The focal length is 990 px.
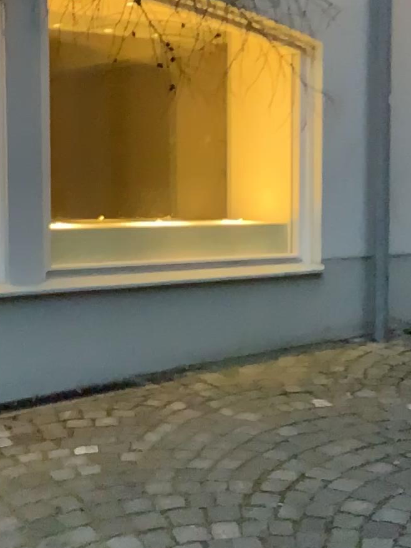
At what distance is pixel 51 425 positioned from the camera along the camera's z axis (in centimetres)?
370

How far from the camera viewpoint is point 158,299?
454 cm

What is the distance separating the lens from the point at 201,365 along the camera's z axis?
4567 mm

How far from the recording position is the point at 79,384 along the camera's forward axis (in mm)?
4256

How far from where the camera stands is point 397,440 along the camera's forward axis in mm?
3550

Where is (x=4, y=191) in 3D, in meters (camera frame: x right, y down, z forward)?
(-0.83, -0.34, 4.10)

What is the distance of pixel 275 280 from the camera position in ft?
16.1

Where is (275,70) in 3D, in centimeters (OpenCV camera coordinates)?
(34, -98, 476)

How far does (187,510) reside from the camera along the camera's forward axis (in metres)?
3.00

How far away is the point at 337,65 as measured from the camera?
4.95 m

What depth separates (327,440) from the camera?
3558 millimetres
